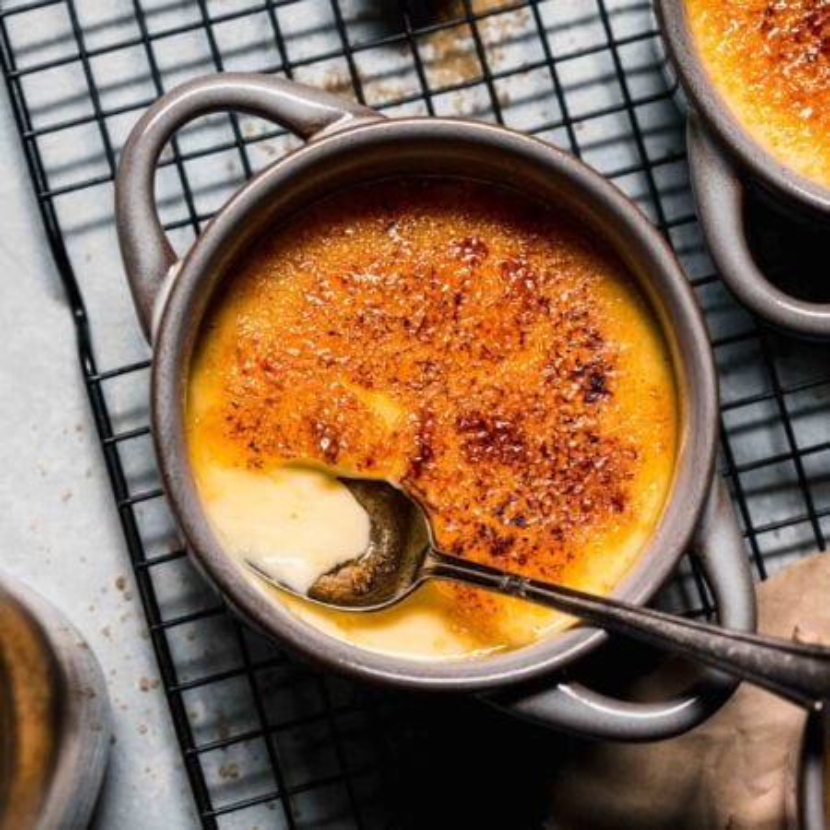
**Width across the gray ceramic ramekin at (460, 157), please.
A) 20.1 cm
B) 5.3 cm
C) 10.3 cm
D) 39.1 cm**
C)

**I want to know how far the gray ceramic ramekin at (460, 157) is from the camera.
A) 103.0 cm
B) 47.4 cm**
B)

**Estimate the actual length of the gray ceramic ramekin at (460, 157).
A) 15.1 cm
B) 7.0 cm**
A)

